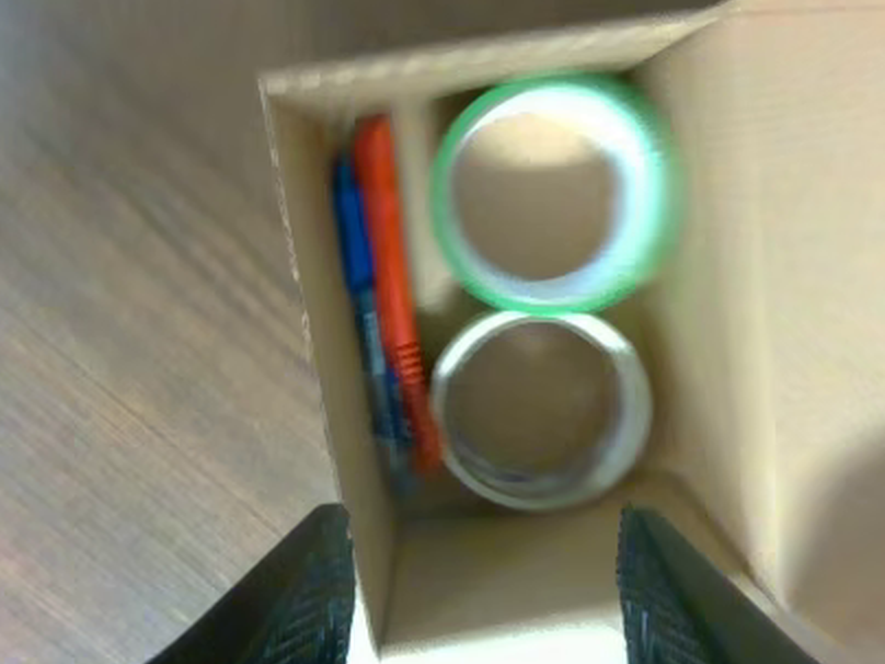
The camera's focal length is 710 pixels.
If a cloth were dragged sideways across the view toward the left, which would be the final one it met, the pens @ 386,294 or the raised flap lid @ 846,261?
[A] the pens [B] the raised flap lid
A
Seen from the reverse side of a transparent slide of this photo, which side of the grey roll @ 539,485 is the pens @ 386,294 on: right or left?
[A] left [B] right
B
If the grey roll @ 539,485 slid steadily rightward across the picture while the raised flap lid @ 846,261 stayed put, would their side-to-side gap shrink at first?
[A] yes [B] no
A
